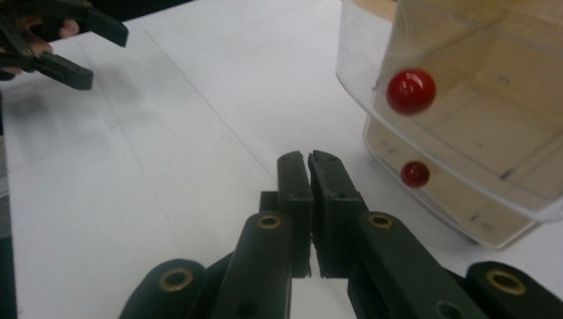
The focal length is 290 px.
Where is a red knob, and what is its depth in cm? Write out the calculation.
Pixel: (410, 89)
Opposite edges: (387, 92), (434, 92)
Size in pixels = 434 - 387 = 47 px
Actual size ≈ 1.6 cm
Depth = focal length × actual size / size in pixels = 290 × 1.6 / 47 = 9.9 cm
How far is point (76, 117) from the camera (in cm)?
31.9
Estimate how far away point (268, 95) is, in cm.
32.9
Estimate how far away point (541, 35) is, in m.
0.225
